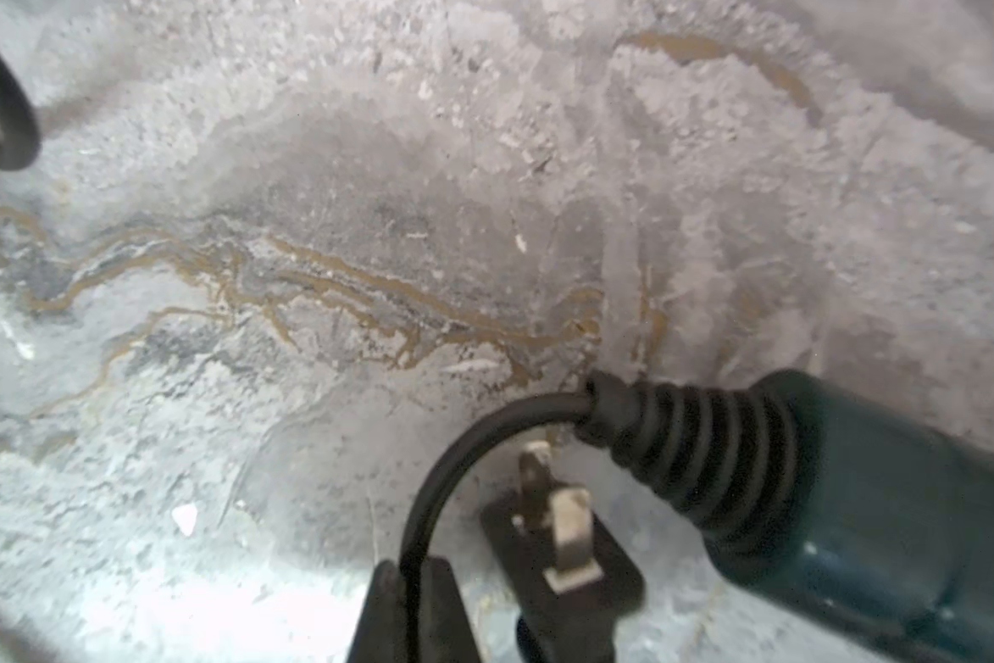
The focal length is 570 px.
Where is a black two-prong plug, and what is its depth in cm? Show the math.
Location: (571, 571)
Endpoints: (517, 626), (644, 588)
Size in pixels = sqrt((644 - 517)^2 + (626 - 588)^2) = 133 px
True size ≈ 2.3 cm
Depth = focal length * true size / size in pixels = 570 * 2.3 / 133 = 9.9 cm
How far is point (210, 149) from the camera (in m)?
0.115
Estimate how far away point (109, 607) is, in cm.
12.2
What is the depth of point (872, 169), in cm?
10.7
